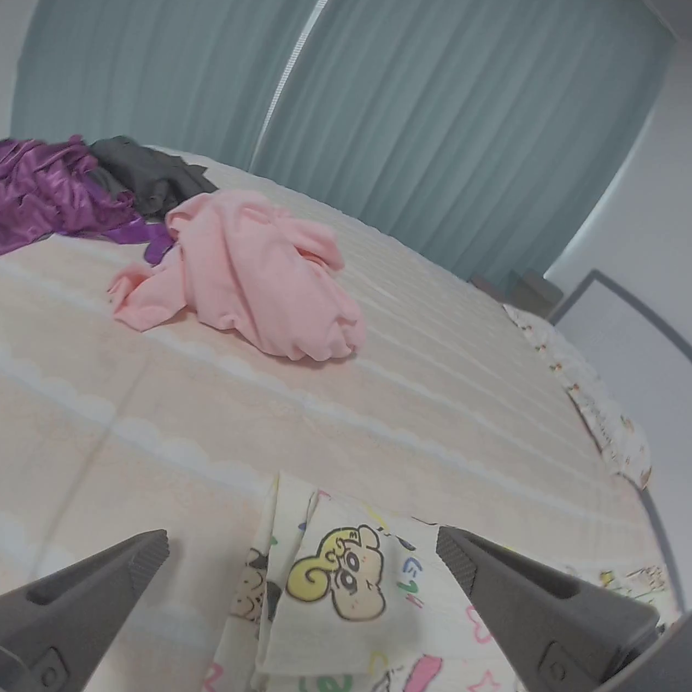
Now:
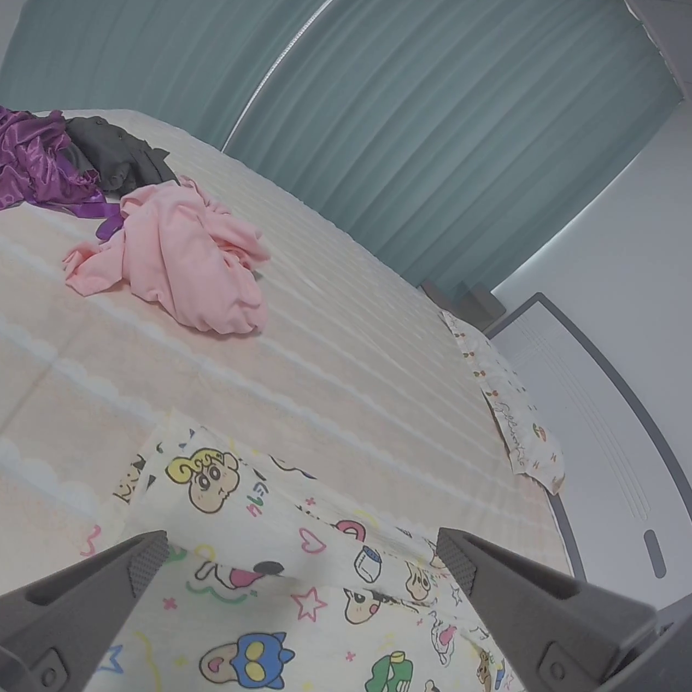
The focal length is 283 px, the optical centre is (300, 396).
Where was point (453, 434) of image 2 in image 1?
[555, 441]
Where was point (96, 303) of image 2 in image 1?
[157, 338]
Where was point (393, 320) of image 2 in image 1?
[466, 321]
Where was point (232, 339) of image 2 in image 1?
[329, 366]
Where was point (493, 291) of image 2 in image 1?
[545, 275]
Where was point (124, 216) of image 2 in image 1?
[173, 234]
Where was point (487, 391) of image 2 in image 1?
[568, 386]
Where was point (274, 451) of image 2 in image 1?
[412, 504]
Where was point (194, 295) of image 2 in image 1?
[284, 316]
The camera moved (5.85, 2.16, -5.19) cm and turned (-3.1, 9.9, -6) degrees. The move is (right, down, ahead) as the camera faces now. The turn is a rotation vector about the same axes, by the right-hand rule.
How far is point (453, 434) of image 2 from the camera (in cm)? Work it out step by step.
Match in image 1: (555, 441)
Lens distortion: too large to triangulate
Estimated depth ≈ 49.3 cm
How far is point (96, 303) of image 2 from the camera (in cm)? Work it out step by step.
Match in image 1: (157, 338)
Lens distortion: too large to triangulate
Estimated depth ≈ 21.7 cm
